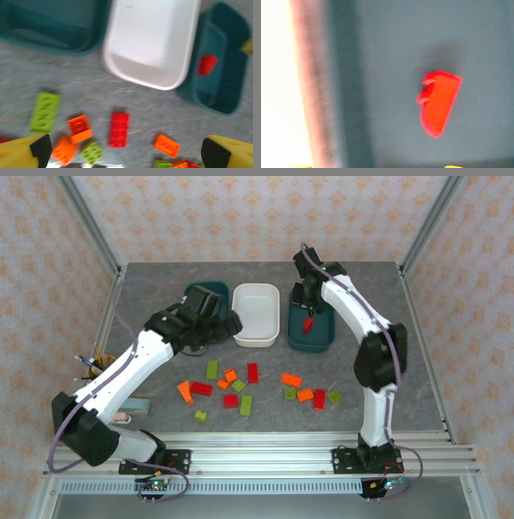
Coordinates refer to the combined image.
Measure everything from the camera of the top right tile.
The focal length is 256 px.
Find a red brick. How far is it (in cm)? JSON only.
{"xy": [438, 102], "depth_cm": 19.4}
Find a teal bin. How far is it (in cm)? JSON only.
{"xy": [336, 90], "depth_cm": 18.0}
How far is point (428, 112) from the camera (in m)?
0.196
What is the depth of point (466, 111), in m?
0.224
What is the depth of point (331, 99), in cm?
17.7
